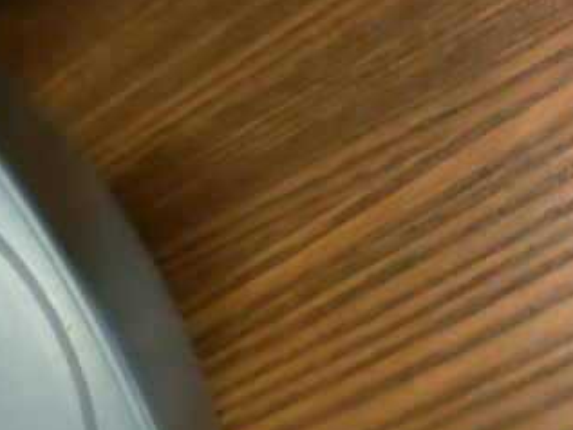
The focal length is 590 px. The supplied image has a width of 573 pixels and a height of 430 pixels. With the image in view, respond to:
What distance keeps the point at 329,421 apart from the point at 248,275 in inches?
1.35

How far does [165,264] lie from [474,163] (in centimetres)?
6.1

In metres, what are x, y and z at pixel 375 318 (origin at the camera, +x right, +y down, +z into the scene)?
(0.017, 0.020, 0.113)

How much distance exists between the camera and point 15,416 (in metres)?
0.122

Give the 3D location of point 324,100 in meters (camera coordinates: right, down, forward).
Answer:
(0.007, -0.021, 0.109)

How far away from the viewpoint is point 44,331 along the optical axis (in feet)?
0.386

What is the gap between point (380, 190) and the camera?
4.33 inches

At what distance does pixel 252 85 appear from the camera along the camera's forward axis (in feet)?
0.361

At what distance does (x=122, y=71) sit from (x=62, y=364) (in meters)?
0.061

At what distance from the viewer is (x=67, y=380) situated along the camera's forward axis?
0.388 feet

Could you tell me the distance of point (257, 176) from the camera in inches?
4.42

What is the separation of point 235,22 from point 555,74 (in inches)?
2.20

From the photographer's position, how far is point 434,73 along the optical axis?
106 millimetres

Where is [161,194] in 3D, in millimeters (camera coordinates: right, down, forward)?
(-25, -4, 115)

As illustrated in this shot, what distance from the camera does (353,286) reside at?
0.113 m

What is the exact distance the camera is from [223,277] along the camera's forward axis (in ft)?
0.380

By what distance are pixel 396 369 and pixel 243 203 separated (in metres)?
0.044

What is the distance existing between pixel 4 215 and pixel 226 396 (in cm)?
5.8
